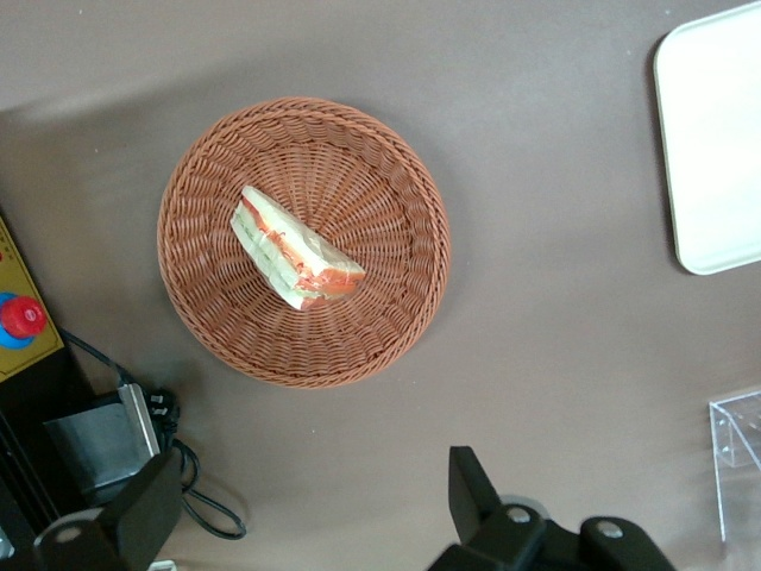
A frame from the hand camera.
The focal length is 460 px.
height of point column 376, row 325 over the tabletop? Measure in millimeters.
20 mm
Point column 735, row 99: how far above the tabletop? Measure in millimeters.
0 mm
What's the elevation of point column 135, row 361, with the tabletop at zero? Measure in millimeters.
0 mm
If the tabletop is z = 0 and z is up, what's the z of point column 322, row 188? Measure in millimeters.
16 mm
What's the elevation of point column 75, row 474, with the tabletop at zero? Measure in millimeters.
77 mm
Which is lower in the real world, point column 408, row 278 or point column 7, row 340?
point column 408, row 278
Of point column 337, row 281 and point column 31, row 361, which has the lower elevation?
point column 31, row 361
